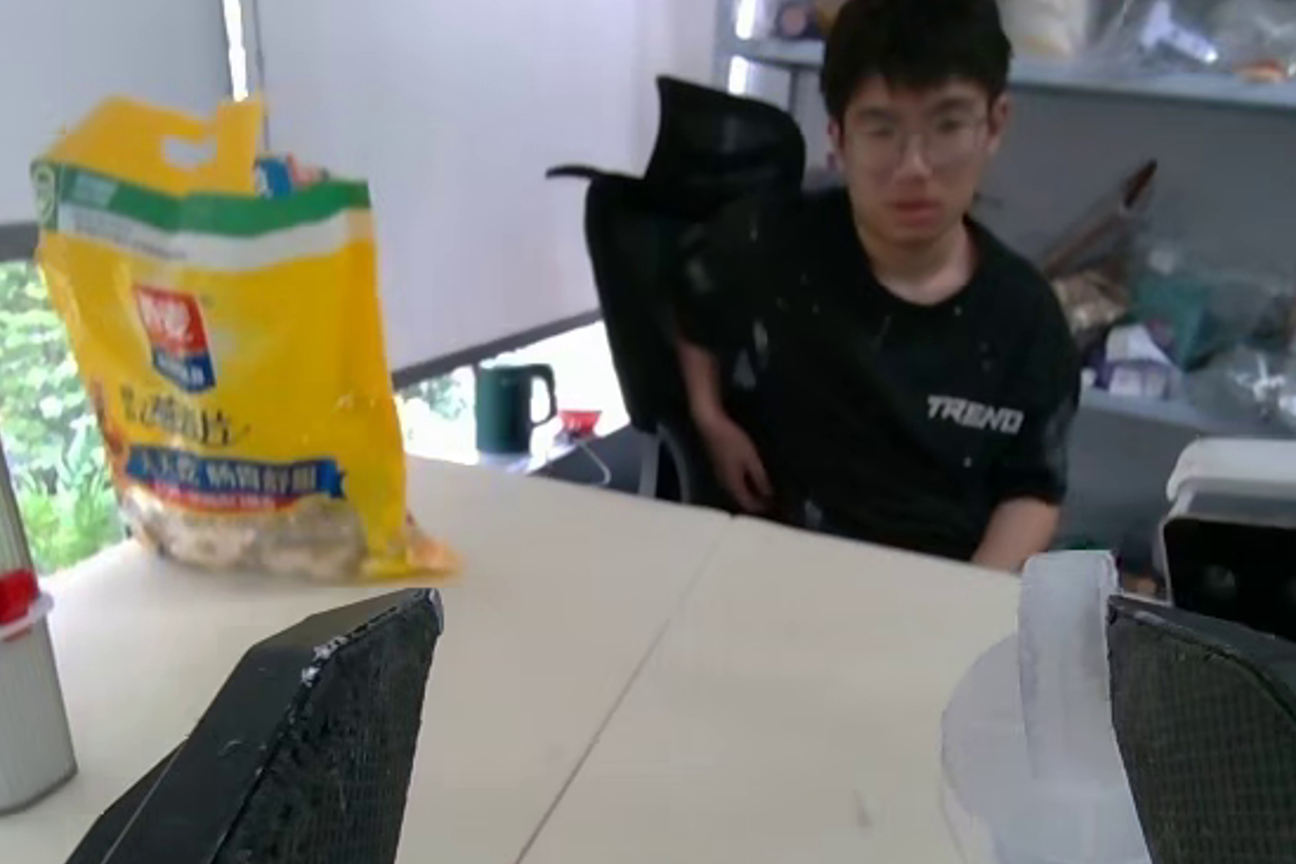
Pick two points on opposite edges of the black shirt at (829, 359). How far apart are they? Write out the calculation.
Physical span ≈ 47.9 cm
Edges: (680, 331), (1074, 407)
Span in the image = √((1074 − 680)² + (407 − 331)²) = 401 px
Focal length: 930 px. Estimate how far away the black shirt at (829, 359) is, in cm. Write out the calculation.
Distance = focal length × physical span / span in the image = 930 × 47.9 / 401 = 111.1 cm
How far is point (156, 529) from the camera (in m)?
0.587
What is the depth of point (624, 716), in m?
0.519
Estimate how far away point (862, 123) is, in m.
0.918
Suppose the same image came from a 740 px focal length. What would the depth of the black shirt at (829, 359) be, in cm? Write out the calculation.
Distance = focal length × physical span / span in the image = 740 × 47.9 / 401 = 88.4 cm
